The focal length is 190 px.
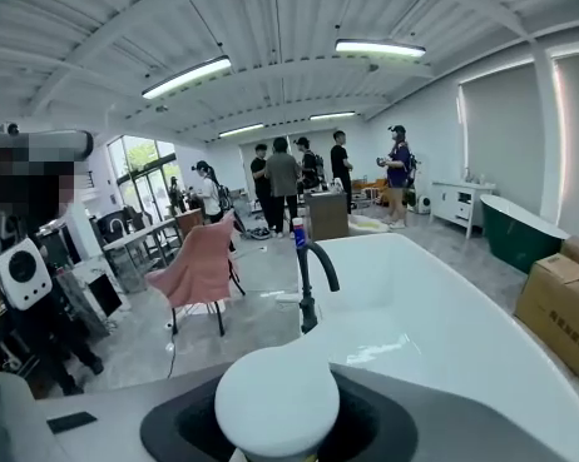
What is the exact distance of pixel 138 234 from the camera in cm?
252.4

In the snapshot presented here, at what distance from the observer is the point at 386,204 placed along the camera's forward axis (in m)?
5.050

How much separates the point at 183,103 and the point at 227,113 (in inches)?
53.02

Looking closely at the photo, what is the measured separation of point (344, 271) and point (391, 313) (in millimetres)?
483

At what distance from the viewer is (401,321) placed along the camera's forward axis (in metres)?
1.075

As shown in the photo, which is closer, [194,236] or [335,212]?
[194,236]

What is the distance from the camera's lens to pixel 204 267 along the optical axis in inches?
48.85

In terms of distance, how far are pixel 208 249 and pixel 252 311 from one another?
2.404ft

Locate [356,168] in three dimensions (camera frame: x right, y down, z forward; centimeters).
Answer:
(221.6, -213.6, 615.4)

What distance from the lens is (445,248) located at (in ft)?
7.001

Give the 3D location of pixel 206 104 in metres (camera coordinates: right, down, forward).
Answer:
(-1.638, -2.634, 3.419)

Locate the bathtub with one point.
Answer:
(476, 332)

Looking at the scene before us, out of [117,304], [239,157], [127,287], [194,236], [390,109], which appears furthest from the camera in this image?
[239,157]

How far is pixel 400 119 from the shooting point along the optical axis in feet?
13.946

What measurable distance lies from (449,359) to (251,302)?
1611 mm

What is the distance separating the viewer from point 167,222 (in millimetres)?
3307

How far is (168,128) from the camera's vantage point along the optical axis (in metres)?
3.876

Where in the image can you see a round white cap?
[277, 408]

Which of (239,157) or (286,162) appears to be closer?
(286,162)
